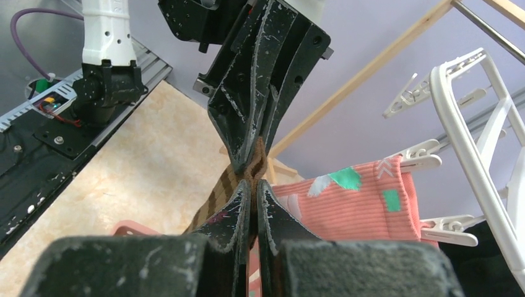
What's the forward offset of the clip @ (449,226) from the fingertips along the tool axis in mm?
27 millimeters
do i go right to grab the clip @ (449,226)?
Yes
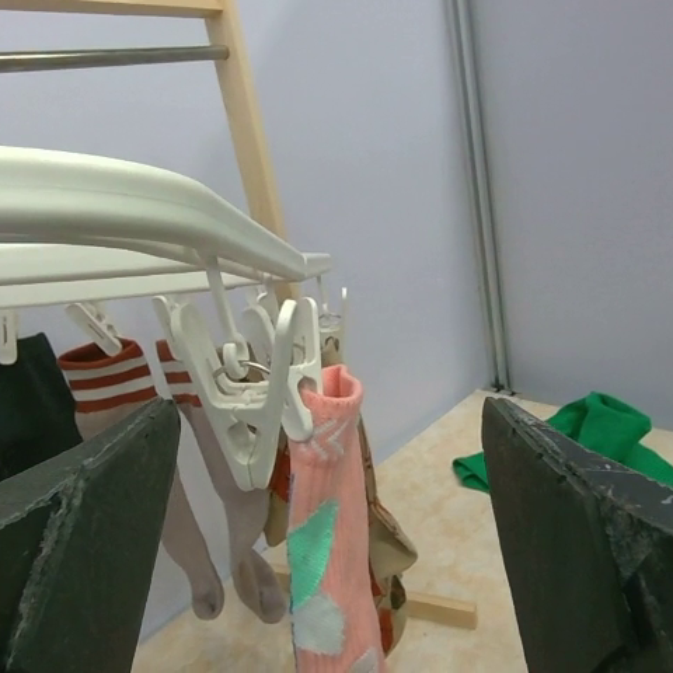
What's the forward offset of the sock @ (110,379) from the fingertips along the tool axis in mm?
209 millimeters
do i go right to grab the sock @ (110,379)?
No
